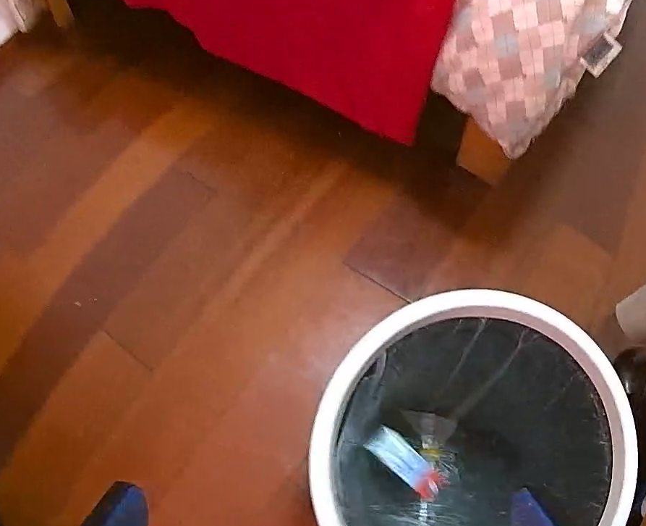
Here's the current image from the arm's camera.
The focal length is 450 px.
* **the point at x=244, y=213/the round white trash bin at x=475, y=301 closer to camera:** The round white trash bin at x=475, y=301
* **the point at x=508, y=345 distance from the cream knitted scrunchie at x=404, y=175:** Cream knitted scrunchie not found
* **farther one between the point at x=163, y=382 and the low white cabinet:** Not visible
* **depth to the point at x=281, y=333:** 60.2 centimetres
